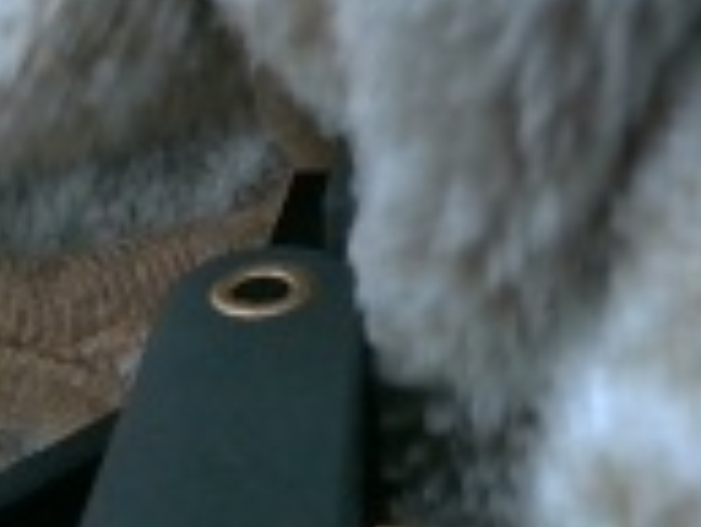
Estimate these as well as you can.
The real-world distance between the fluffy grey-and-tan sock at (660, 111) and the spot at (448, 344) is approximately 2.0 cm.
Relative to the camera, the fluffy grey-and-tan sock at (660, 111) sits at a depth of 6.6 cm.
The distance from the camera to the spot at (448, 344) comes out to 7.4 cm.
The z-distance from the camera to the spot at (138, 426) is 7.0 cm.
In camera coordinates, the spot at (649, 339) has a depth of 6.6 cm.
